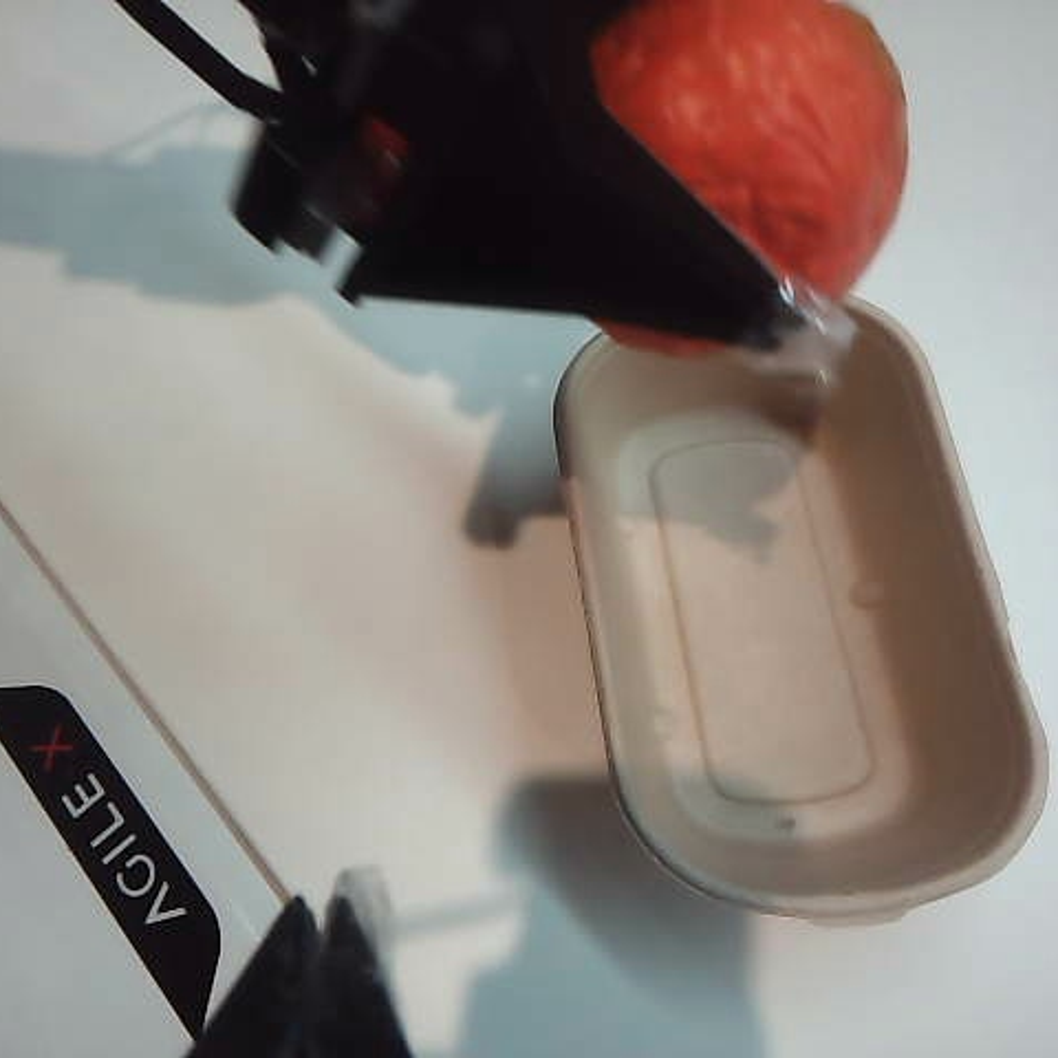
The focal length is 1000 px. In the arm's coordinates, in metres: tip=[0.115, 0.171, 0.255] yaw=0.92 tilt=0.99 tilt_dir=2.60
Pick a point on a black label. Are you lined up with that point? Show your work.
Black label: at (124, 838)
Going straight down, the gripper lands at: (521, 965)
Offset right in the picture ≈ -0.135 m
Offset up in the picture ≈ 0.037 m
Picture right, in the arm's axes = (cos(yaw), sin(yaw)) = (cos(0.92), sin(0.92)) = (0.606, 0.796)
Picture up, in the arm's axes = (-sin(yaw), cos(yaw)) = (-0.796, 0.606)
Move = offset right · picture right + offset up · picture up = -0.135 · (0.606, 0.796) + 0.037 · (-0.796, 0.606) = (-0.111, -0.085) m
New position = tip + move = (0.115, 0.171) + (-0.111, -0.085) = (0.004, 0.086) m
Distance to move = √((-0.111)² + (-0.085)²) = 0.140 m
Lined up (within 0.02 m)? 0.140 ≥ 0.02, so no
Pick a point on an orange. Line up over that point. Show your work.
Orange: at (761, 122)
Going straight down, the gripper lands at: (521, 965)
Offset right in the picture ≈ 0.060 m
Offset up in the picture ≈ 0.134 m
Picture right, in the arm's axes = (cos(yaw), sin(yaw)) = (cos(0.92), sin(0.92)) = (0.606, 0.796)
Picture up, in the arm's axes = (-sin(yaw), cos(yaw)) = (-0.796, 0.606)
Move = offset right · picture right + offset up · picture up = 0.060 · (0.606, 0.796) + 0.134 · (-0.796, 0.606) = (-0.070, 0.129) m
New position = tip + move = (0.115, 0.171) + (-0.070, 0.129) = (0.045, 0.300) m
Distance to move = √((-0.070)² + 0.129²) = 0.147 m
Lined up before moving (within 0.02 m)? 0.147 ≥ 0.02, so no
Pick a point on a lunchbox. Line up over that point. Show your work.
Lunchbox: at (1008, 664)
Going straight down, the gripper lands at: (521, 965)
Offset right in the picture ≈ 0.137 m
Offset up in the picture ≈ 0.076 m
Picture right, in the arm's axes = (cos(yaw), sin(yaw)) = (cos(0.92), sin(0.92)) = (0.606, 0.796)
Picture up, in the arm's axes = (-sin(yaw), cos(yaw)) = (-0.796, 0.606)
Move = offset right · picture right + offset up · picture up = 0.137 · (0.606, 0.796) + 0.076 · (-0.796, 0.606) = (0.023, 0.155) m
New position = tip + move = (0.115, 0.171) + (0.023, 0.155) = (0.138, 0.326) m
Distance to move = √(0.023² + 0.155²) = 0.157 m
Lined up before moving (within 0.02 m)? 0.157 ≥ 0.02, so no
